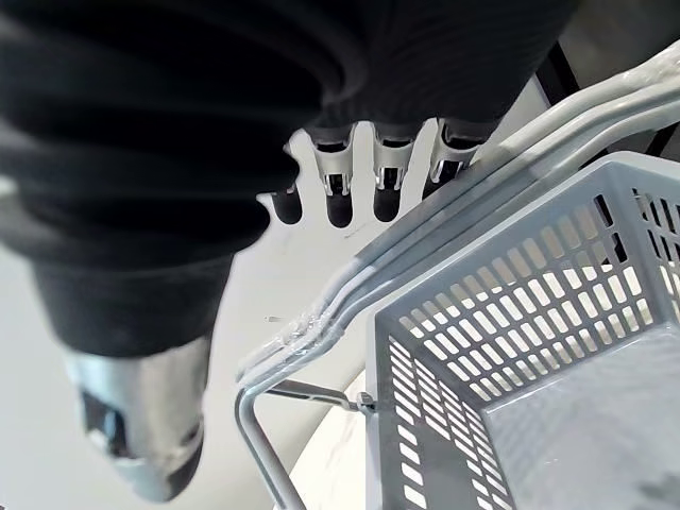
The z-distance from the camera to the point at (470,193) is 12 centimeters.
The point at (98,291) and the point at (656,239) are 34 centimeters apart.
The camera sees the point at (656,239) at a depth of 24 centimeters.
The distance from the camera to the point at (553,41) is 7 centimeters.
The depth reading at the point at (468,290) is 26 centimeters.
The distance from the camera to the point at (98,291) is 6 centimeters.
